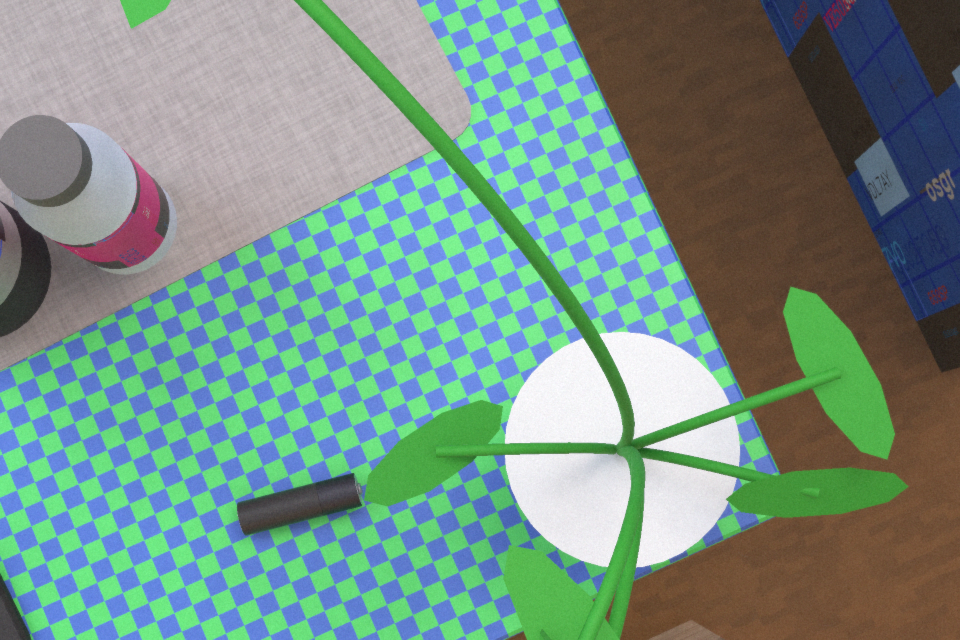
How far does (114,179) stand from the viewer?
20.70 inches

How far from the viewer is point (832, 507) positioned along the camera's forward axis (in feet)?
1.58

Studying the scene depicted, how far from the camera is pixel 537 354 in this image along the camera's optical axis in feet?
2.01

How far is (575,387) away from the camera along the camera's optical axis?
0.53 metres

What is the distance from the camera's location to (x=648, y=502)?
1.727 feet

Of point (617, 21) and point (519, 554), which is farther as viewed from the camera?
point (617, 21)

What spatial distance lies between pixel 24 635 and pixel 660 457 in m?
0.28

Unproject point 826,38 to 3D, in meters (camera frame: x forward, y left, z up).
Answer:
(1.268, -0.305, 0.248)

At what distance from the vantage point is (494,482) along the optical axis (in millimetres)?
605

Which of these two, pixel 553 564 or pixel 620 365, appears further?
pixel 620 365

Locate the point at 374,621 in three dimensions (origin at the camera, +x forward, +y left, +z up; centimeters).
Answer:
(59.8, 4.4, -12.5)

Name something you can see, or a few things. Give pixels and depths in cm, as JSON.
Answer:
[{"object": "bottle", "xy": [86, 194], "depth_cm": 51.4}]

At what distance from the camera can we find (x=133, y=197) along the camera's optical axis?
543 mm

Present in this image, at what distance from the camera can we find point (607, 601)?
0.36 m

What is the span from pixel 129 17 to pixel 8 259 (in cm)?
29.4

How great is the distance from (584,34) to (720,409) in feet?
3.18

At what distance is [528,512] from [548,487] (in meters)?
0.01

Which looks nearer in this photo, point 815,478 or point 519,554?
point 519,554
